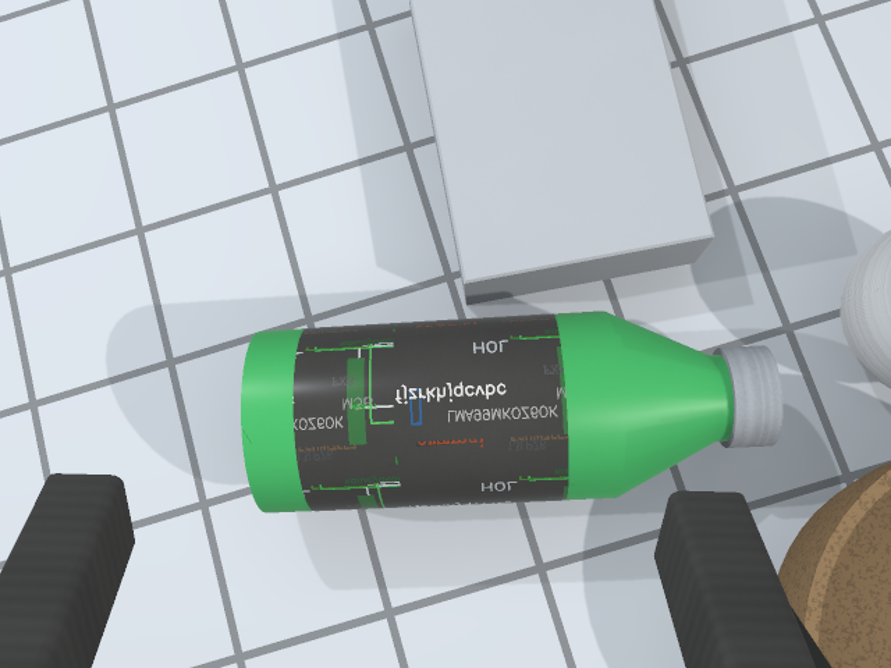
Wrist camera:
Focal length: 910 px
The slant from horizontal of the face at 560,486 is 62°.
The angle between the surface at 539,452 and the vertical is 56°.
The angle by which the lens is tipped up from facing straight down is 12°.
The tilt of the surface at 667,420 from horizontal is 34°.
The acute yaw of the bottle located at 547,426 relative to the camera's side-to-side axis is 3°.
